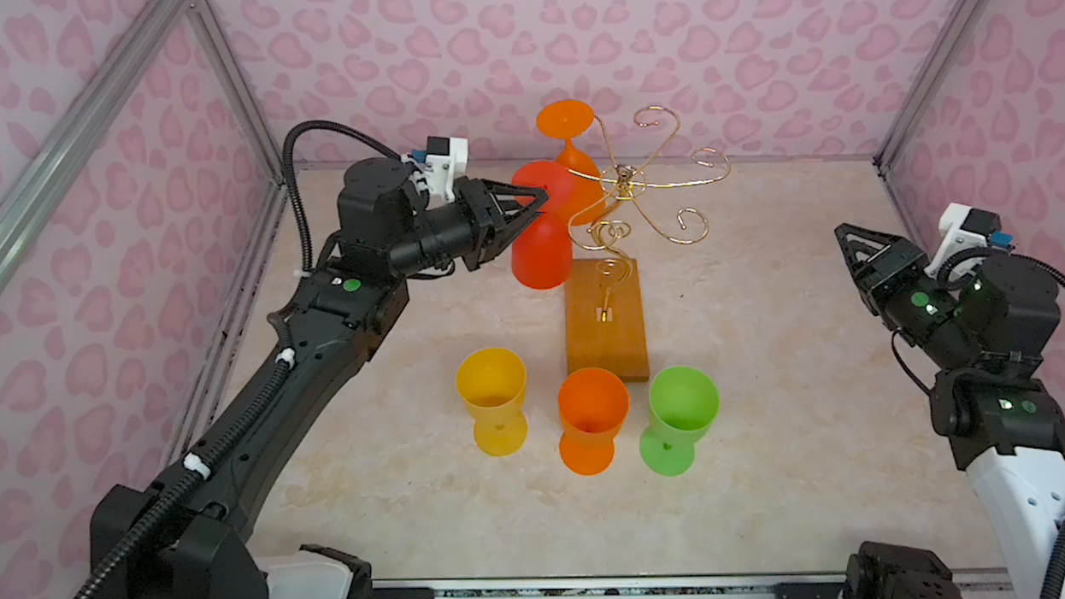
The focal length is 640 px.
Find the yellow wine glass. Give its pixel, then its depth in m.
(492, 381), 0.833 m
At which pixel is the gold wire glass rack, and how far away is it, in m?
(627, 181), 0.765 m
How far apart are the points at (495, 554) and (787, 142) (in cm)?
89.1
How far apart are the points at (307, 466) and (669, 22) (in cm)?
85.8
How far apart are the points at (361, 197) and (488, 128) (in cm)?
66.2
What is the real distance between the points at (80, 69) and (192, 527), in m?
0.628
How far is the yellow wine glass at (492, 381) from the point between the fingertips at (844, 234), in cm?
46.6
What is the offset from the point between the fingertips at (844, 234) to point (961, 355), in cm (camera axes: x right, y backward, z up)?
3.4, 15.3, -10.5
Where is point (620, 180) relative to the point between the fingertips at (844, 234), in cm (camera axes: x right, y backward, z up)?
-25.4, -3.3, 6.3
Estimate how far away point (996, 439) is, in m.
0.502
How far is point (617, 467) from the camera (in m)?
0.867
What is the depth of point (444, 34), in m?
1.056
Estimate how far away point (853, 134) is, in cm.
122.7
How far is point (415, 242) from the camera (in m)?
0.628
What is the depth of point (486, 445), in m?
0.889
